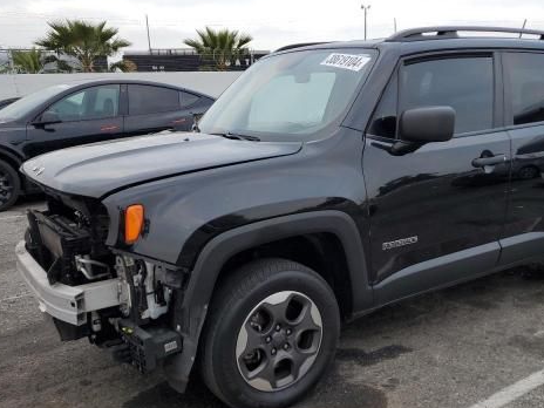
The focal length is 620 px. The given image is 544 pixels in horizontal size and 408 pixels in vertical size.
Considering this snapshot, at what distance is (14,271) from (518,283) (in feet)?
13.9

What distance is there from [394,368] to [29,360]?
2.16 meters

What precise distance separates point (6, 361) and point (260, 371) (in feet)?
5.77

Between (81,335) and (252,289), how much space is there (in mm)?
838

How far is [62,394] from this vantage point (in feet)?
11.0

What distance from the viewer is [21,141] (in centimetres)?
811

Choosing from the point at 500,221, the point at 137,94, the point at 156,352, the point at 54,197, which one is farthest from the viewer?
the point at 137,94

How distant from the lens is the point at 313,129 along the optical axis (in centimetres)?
331

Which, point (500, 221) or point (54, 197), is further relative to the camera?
point (500, 221)

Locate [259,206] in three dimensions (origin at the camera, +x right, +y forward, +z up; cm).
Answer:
(-5, 283, -1)

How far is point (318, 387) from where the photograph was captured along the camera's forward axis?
3231 millimetres

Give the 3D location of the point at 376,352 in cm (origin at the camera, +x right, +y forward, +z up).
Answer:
(63, 366, -88)

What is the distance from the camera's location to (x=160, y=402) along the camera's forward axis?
10.5 ft

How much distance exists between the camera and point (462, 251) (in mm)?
3676

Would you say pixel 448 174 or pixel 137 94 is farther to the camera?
pixel 137 94

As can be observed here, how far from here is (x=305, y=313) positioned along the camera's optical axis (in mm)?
3017

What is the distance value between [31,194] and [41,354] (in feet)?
16.3

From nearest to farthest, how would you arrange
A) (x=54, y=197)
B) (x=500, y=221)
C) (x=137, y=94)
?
(x=54, y=197), (x=500, y=221), (x=137, y=94)

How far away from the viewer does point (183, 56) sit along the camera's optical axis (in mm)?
25881

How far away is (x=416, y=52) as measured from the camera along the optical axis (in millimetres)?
3519

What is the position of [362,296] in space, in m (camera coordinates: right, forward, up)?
(0.48, 3.24, -0.48)

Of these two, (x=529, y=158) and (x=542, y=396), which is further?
(x=529, y=158)

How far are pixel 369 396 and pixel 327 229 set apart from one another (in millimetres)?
895
